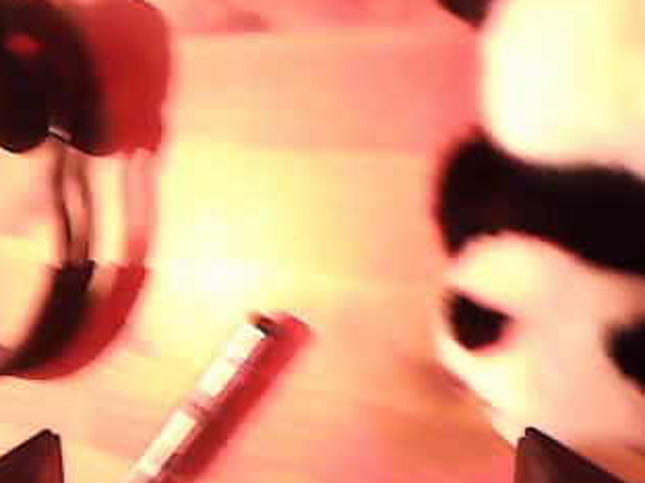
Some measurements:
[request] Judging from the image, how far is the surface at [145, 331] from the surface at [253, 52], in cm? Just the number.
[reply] 13.4
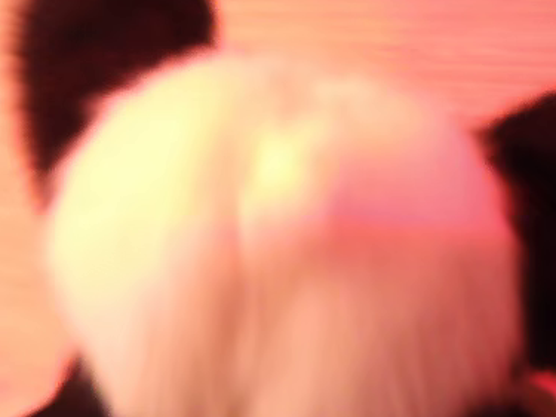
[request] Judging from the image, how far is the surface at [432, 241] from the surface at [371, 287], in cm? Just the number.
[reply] 1.2
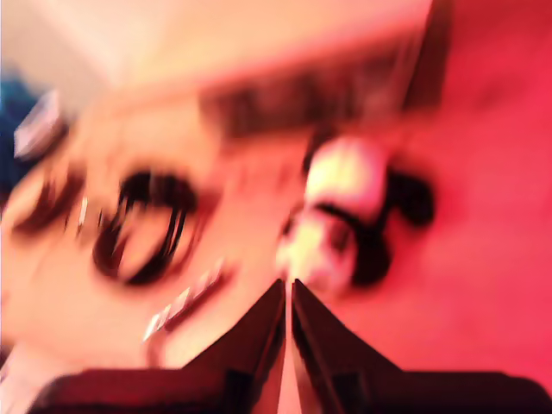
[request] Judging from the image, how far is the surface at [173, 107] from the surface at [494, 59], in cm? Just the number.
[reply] 58.6
